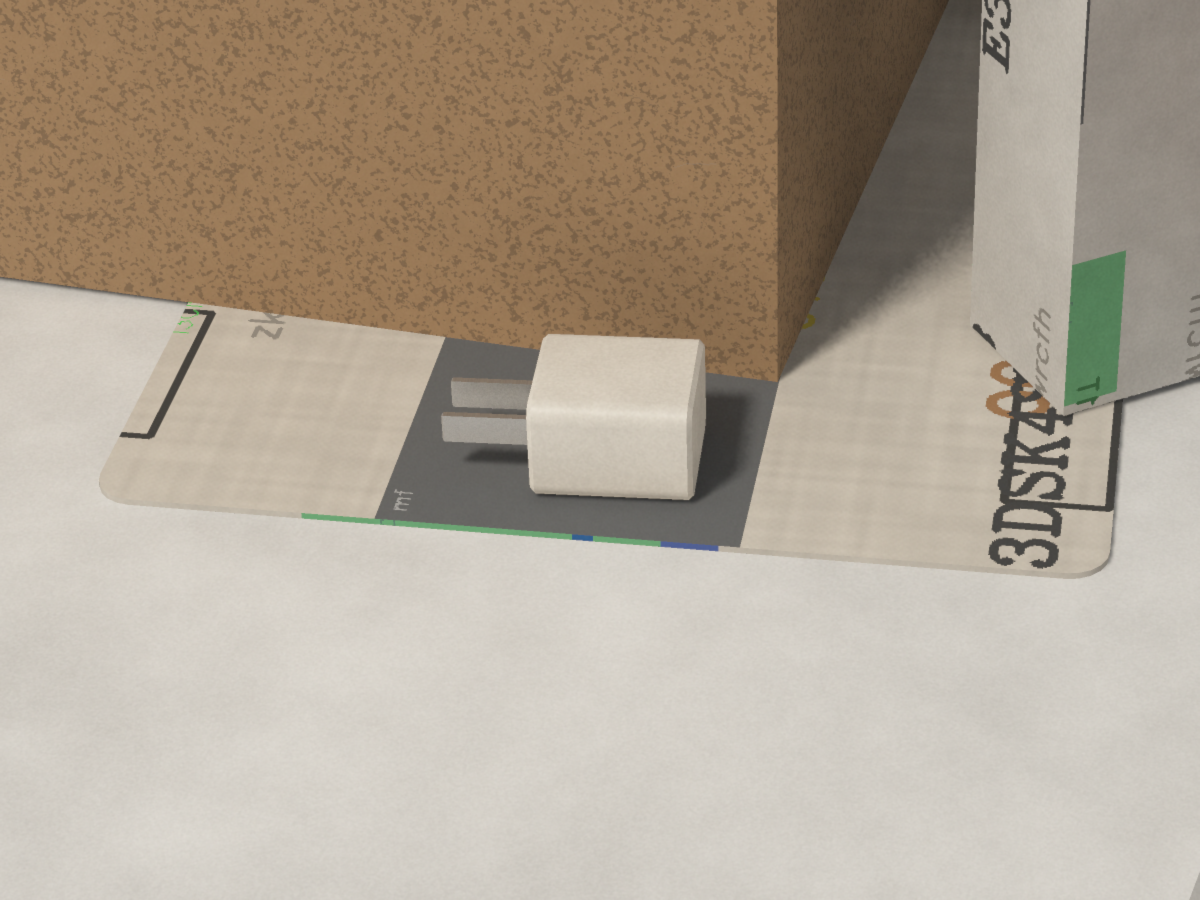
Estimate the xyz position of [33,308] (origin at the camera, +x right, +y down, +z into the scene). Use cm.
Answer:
(-12.7, -3.2, 74.4)

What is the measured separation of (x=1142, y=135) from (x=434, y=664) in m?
0.176

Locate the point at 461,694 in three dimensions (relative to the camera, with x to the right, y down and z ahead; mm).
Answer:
(-26, 46, 627)

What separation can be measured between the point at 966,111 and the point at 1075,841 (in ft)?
0.861

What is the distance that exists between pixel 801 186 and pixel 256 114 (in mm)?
117

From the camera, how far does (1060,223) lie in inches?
26.43

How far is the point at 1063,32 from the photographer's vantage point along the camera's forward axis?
0.650 meters

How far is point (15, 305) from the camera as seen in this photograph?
745 mm

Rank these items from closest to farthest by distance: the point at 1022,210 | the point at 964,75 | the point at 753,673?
1. the point at 753,673
2. the point at 1022,210
3. the point at 964,75

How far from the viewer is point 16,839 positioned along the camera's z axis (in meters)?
0.597

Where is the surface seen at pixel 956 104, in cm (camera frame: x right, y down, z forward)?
(8.6, -8.4, 80.5)

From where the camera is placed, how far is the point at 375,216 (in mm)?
714

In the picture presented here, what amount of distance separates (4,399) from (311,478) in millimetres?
77

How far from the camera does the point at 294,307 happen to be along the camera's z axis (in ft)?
2.408

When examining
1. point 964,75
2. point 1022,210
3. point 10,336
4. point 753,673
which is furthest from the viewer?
point 964,75

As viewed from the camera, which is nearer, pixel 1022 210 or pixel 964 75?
pixel 1022 210

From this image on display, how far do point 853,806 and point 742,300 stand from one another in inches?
5.53

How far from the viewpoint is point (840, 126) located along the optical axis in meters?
0.735

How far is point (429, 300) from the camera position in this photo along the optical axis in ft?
2.369

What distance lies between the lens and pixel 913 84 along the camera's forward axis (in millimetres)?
814

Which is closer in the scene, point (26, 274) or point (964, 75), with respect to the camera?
point (26, 274)

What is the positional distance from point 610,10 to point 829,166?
8.2 cm
